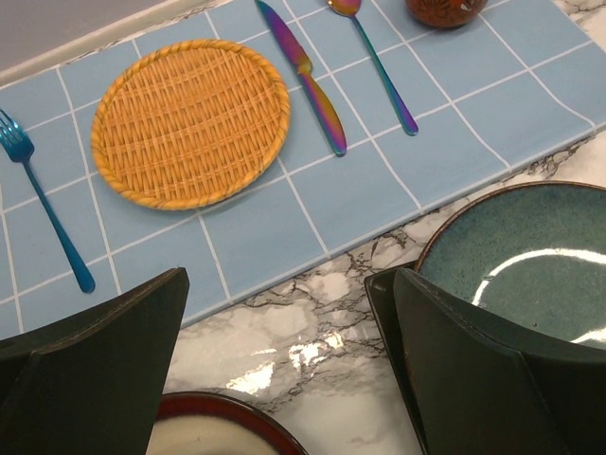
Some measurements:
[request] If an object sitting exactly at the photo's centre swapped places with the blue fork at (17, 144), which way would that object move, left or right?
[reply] left
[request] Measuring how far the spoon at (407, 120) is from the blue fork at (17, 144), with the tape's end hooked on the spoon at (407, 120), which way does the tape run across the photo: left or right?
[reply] left
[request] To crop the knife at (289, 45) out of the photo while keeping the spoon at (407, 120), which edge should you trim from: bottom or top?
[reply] top
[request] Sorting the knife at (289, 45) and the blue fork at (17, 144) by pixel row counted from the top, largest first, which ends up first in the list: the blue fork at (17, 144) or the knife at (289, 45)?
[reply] the blue fork
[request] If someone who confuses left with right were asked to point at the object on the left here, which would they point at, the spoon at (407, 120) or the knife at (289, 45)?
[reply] the spoon
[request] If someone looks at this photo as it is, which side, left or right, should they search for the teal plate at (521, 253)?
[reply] right
